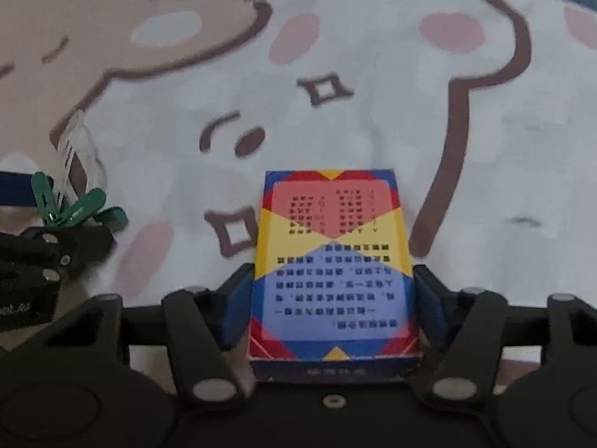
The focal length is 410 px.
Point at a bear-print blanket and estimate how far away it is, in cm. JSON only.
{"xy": [520, 113], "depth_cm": 21.9}
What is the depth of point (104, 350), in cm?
6.1
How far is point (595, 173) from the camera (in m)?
0.20
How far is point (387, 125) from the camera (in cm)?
22.4
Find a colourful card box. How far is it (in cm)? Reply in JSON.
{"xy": [333, 289], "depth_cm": 12.5}
